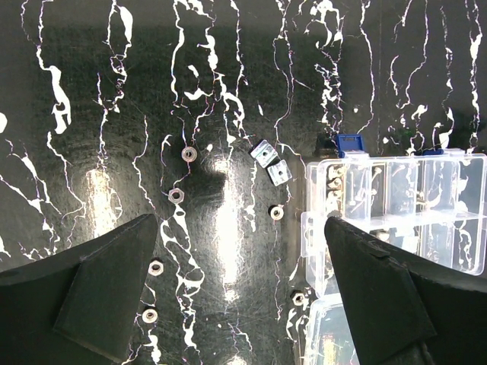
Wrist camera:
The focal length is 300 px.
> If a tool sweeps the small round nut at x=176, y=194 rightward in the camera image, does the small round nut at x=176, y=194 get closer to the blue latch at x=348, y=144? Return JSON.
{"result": "yes"}
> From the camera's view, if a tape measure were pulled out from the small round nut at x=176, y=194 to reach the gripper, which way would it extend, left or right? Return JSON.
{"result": "right"}
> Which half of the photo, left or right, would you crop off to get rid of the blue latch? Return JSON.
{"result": "right"}
